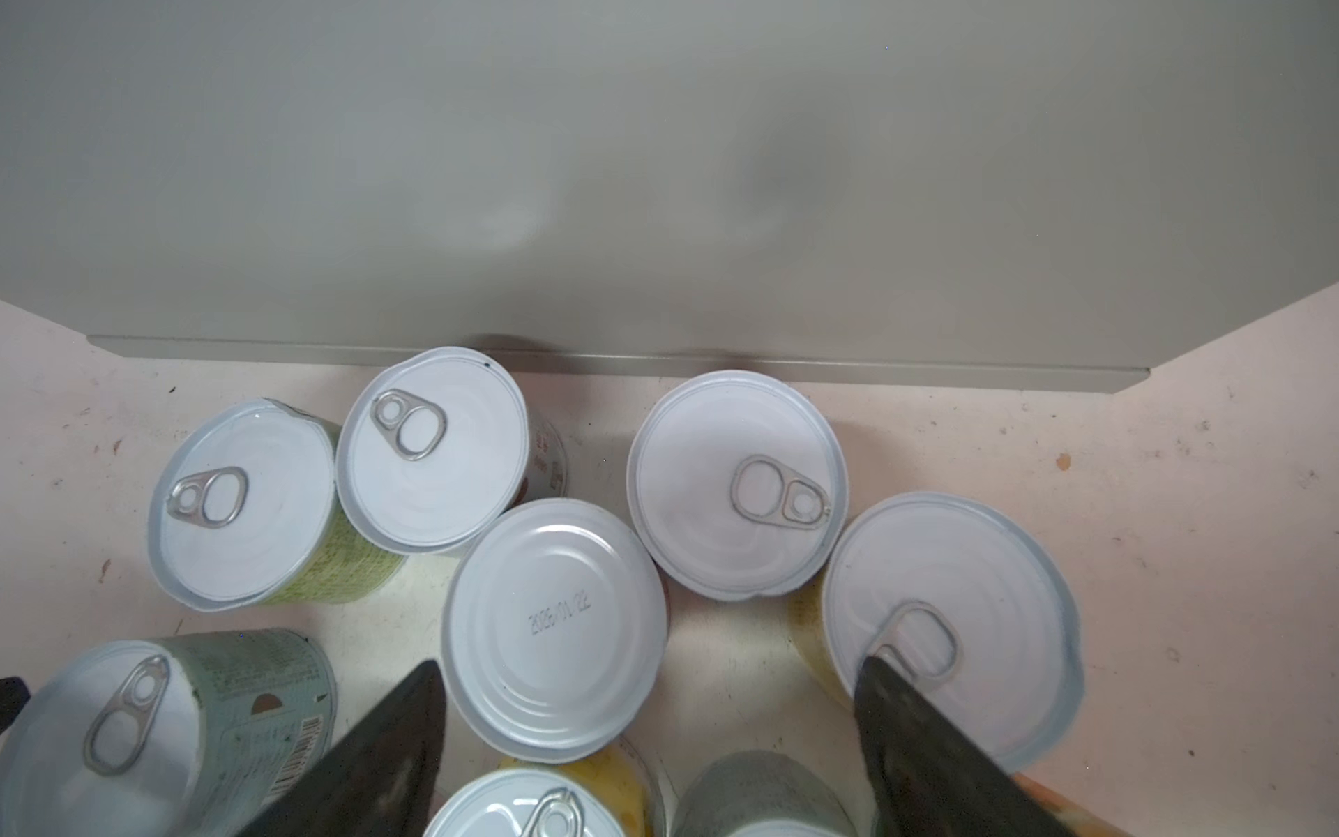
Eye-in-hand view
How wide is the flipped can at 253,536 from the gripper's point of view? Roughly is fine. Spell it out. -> Three inches
